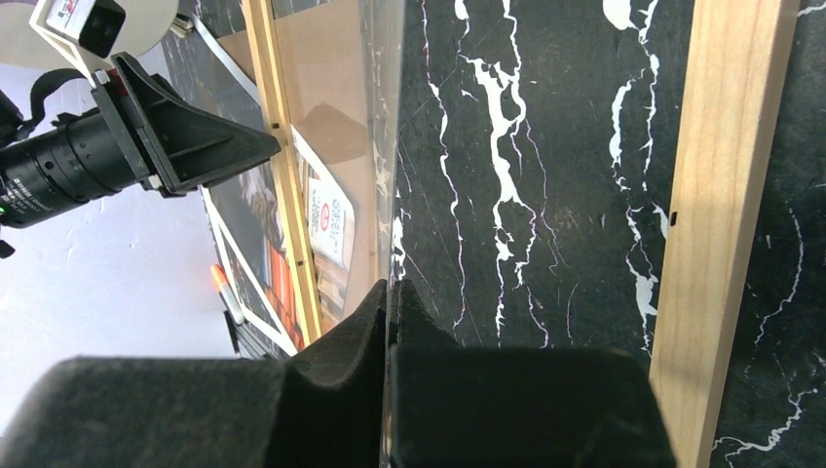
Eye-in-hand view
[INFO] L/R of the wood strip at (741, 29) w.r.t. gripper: right
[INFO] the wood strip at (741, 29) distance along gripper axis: 1.0 inches
